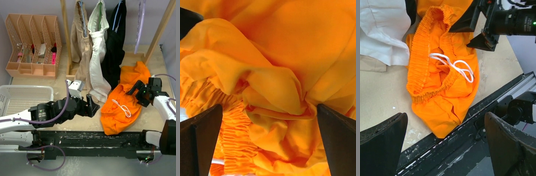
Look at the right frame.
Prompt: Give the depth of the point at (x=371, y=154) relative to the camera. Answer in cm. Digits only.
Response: 8

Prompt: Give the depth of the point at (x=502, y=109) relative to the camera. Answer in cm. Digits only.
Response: 48

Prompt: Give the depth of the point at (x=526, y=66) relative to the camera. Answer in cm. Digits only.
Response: 68

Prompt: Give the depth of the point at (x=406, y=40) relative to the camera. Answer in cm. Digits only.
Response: 40

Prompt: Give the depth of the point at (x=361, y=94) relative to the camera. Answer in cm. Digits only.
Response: 34

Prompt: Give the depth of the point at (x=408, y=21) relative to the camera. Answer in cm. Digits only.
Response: 33

